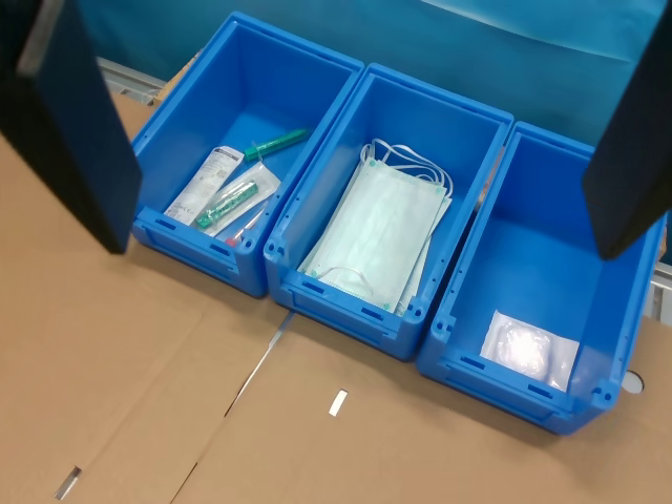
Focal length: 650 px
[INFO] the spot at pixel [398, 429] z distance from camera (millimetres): 581
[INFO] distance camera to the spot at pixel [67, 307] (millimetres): 622
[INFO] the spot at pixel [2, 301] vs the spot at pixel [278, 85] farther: spot at pixel [278, 85]
